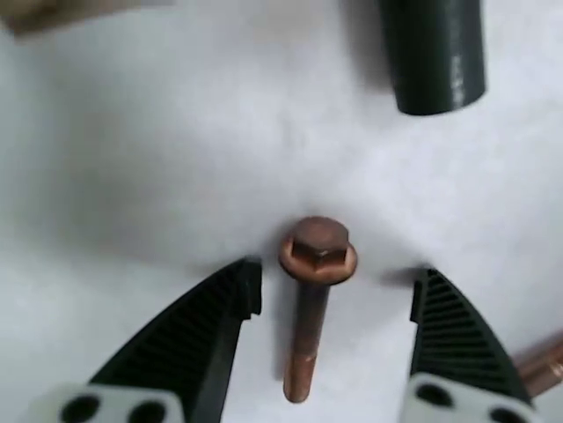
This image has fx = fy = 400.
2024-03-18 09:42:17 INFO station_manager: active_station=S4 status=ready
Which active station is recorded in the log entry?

The active station recorded is S4.

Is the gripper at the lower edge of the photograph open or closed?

Open

How much larger is the depth of the copper bolt at pixel 308,343 than that of the worktop at pixel 133,176?

Approx. 2.4cm.

Less than 5cm from the camera: is that where the surface at 108,85 is? Reply YES or NO.

NO.

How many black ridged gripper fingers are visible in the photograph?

Two

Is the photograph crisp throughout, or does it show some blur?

It shows some blur

Looking at this photo, what's the depth of the surface at 243,236?

Approx. 12.1cm.

